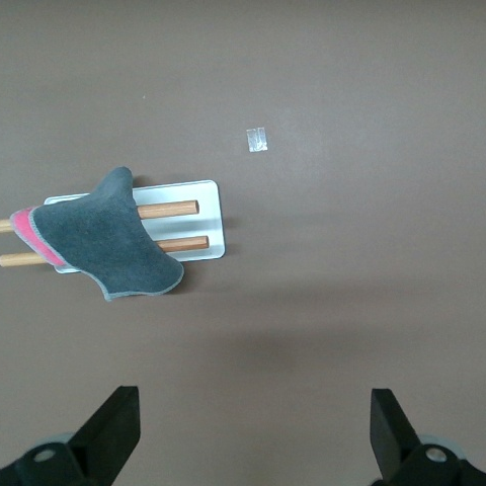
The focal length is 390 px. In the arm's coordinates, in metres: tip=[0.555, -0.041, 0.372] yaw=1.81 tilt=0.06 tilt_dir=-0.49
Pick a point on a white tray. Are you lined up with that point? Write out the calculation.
White tray: pixel (205, 223)
Where the gripper would land: (285, 256)
Error right in the image: about -0.109 m
Error up in the image: about 0.047 m
Image right, in the arm's axes = (cos(yaw), sin(yaw)) = (cos(1.81), sin(1.81)) = (-0.237, 0.972)
Image up, in the arm's axes = (-sin(yaw), cos(yaw)) = (-0.972, -0.237)
Move = error right * image right + error up * image up = -0.109 * (-0.237, 0.972) + 0.047 * (-0.972, -0.237) = (-0.020, -0.117) m
Goal = tip + move = (0.555, -0.041) + (-0.020, -0.117) = (0.535, -0.158) m
Length of the move = sqrt((-0.020)^2 + (-0.117)^2) = 0.119 m
Lined up (within 0.02 m)? 0.119 >= 0.02, so no
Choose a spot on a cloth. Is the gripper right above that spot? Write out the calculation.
Cloth: pixel (92, 233)
Where the gripper would land: (285, 256)
Error right in the image: about -0.198 m
Error up in the image: about 0.048 m
Image right, in the arm's axes = (cos(yaw), sin(yaw)) = (cos(1.81), sin(1.81)) = (-0.237, 0.972)
Image up, in the arm's axes = (-sin(yaw), cos(yaw)) = (-0.972, -0.237)
Move = error right * image right + error up * image up = -0.198 * (-0.237, 0.972) + 0.048 * (-0.972, -0.237) = (0.000, -0.204) m
Goal = tip + move = (0.555, -0.041) + (0.000, -0.204) = (0.555, -0.245) m
Length of the move = sqrt(0.000^2 + (-0.204)^2) = 0.204 m
Lined up (within 0.02 m)? 0.204 >= 0.02, so no
